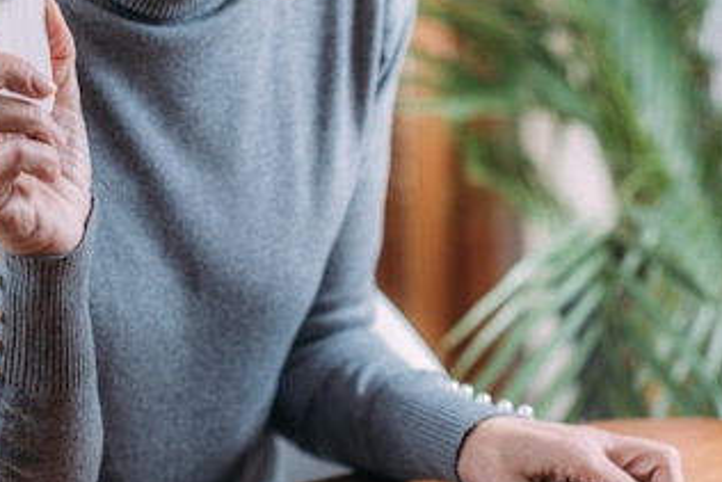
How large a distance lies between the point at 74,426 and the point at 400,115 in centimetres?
193

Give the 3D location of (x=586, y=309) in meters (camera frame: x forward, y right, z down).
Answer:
(1.83, 0.22, 0.07)

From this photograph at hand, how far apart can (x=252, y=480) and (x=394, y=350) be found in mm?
149

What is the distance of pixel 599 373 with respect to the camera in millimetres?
1998

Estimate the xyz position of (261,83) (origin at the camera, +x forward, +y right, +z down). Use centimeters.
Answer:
(140, -7, -12)

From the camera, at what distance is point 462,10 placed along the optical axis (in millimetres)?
2428

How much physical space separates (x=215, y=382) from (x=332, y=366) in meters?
0.09

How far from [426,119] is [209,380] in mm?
1684

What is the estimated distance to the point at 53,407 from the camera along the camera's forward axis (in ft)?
3.56

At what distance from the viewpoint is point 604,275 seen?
6.33 ft

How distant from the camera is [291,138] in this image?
142cm

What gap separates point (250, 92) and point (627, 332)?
0.61 meters

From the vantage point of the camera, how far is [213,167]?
4.47ft

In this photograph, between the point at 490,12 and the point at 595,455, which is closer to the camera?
the point at 595,455

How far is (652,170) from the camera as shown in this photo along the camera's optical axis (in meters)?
2.15

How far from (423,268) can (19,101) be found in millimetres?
2174

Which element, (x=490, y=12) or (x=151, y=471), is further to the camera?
(x=490, y=12)

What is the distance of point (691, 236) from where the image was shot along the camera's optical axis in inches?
77.6

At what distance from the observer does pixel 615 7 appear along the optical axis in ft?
7.06

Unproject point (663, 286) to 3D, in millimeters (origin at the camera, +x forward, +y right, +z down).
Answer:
(2007, 319, 48)

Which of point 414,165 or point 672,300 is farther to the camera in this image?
point 414,165

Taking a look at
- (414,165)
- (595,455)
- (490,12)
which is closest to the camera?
(595,455)

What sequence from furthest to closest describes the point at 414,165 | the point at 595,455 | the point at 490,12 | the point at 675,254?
the point at 414,165, the point at 490,12, the point at 675,254, the point at 595,455
